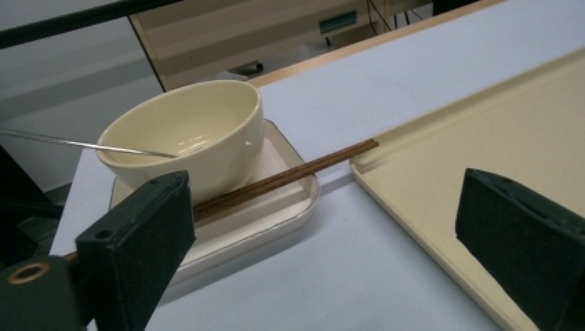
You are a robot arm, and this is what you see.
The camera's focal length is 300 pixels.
- which one closer to camera, pixel [323, 82] or pixel [261, 163]?
= pixel [261, 163]
- If I'm looking through this camera, how far away is pixel [149, 280]? (in metres) No need to be exact. Leave out the unit.
= 0.07
- Along the viewing direction, how far away is pixel [203, 17]? (in metres) No need to be exact. Leave out the unit.
= 1.24
- Work out how far pixel [374, 138] is from the camera's viewpoint. (in metres) No need to be exact. Leave out the unit.
= 0.25
- Estimate the real-world distance between pixel [261, 163] and pixel [374, 138]. (in metres) No need to be exact. Leave out the unit.
= 0.10
- Tell me how far into the scene pixel [244, 243] sits, measured from the camera. (in metres) No need to be exact. Leave out the unit.
= 0.18
- How far from the camera would you say pixel [282, 235] is? (in metres) No need to be exact. Leave out the unit.
= 0.19
- Any idea how far pixel [244, 243] is from pixel [323, 82]? (in metres) No need to be exact. Leave out the unit.
= 0.26
